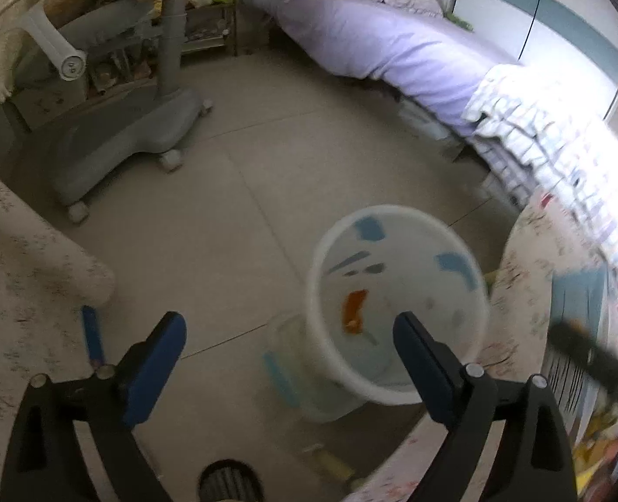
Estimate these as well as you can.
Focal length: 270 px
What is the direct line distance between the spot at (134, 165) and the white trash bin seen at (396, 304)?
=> 30.7 inches
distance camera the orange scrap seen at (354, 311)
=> 14.3 inches
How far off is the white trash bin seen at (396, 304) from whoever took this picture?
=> 14.1 inches
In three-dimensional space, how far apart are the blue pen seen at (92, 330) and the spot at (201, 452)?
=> 12.7 inches
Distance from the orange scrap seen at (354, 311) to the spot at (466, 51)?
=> 26.7 inches
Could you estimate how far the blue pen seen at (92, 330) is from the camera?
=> 15.6 inches
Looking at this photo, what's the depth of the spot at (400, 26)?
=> 21.1 inches
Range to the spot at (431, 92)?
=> 21.5 inches
